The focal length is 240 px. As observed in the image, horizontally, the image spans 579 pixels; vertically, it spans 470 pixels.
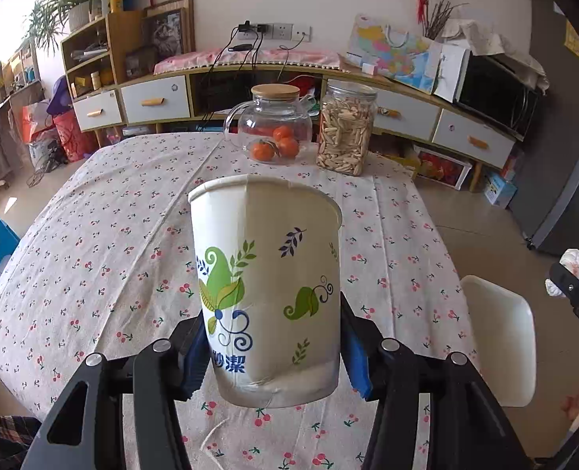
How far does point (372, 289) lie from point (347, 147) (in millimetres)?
240

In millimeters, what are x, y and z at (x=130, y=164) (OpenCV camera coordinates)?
(-312, -142, 393)

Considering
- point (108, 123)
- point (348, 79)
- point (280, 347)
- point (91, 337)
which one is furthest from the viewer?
point (108, 123)

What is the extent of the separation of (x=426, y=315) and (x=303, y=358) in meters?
0.222

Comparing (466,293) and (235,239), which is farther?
(466,293)

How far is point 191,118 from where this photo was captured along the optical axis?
89.6cm

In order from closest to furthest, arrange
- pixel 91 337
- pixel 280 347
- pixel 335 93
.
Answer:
pixel 280 347, pixel 91 337, pixel 335 93

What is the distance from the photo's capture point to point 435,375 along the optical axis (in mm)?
62

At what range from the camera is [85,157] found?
42.38 inches

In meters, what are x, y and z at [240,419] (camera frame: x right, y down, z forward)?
(-0.038, 0.152, 0.156)

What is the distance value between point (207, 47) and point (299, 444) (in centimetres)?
137.4

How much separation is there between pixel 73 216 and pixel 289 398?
0.448 meters

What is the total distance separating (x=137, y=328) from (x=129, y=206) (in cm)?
20.9

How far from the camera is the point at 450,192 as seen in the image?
97.8 cm

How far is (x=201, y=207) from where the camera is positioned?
0.273 ft

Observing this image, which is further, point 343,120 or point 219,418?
point 343,120

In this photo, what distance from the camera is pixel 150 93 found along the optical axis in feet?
2.621

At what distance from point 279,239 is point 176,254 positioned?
23.0 centimetres

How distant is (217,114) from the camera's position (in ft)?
2.918

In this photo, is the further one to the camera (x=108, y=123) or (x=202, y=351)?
(x=108, y=123)

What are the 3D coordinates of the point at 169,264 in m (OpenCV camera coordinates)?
(-0.138, 0.034, 0.258)

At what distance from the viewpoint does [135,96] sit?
0.800 metres

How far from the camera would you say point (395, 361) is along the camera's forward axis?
0.068m
